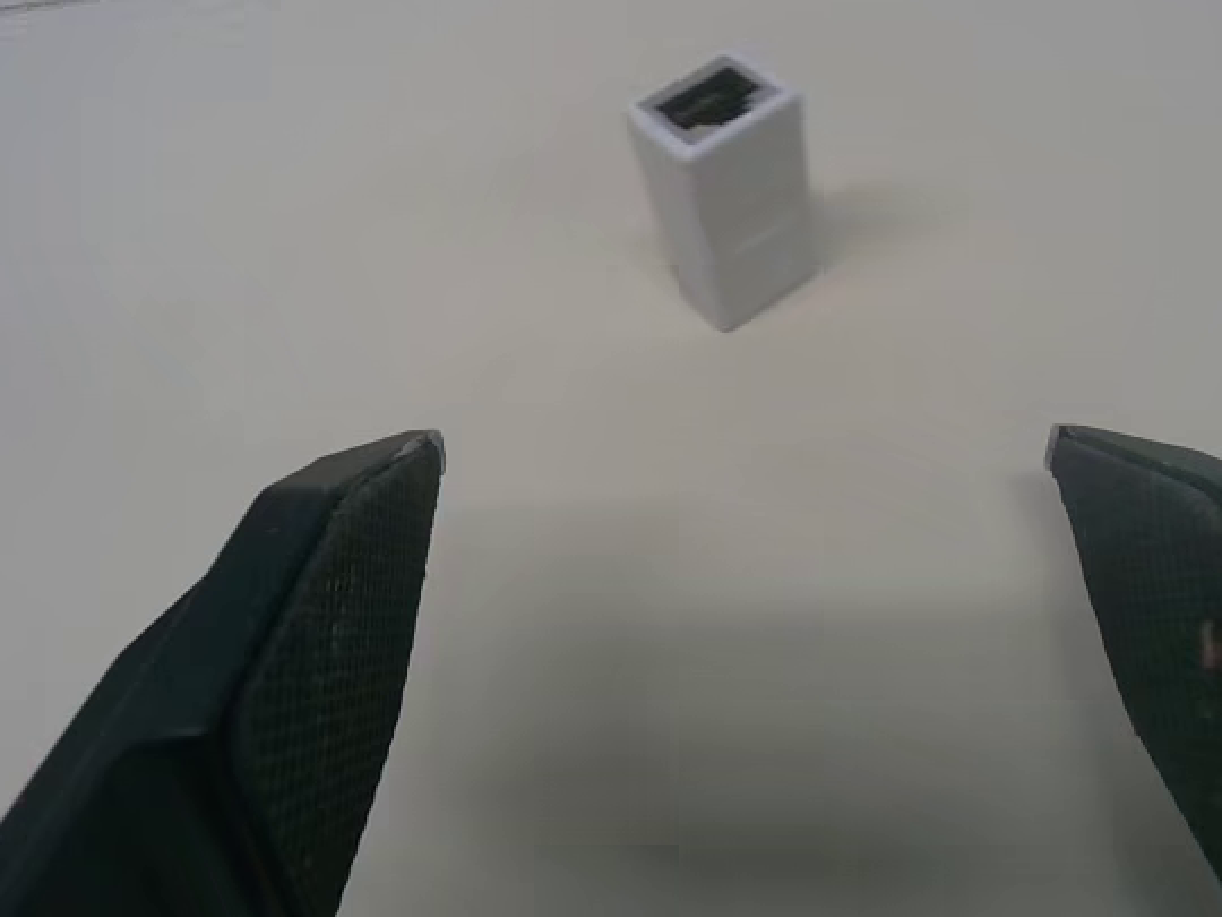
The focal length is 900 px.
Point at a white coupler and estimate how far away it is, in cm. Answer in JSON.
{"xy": [727, 189], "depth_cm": 12.0}
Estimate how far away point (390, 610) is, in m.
0.08
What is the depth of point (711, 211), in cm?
12.2
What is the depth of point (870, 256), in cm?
14.5
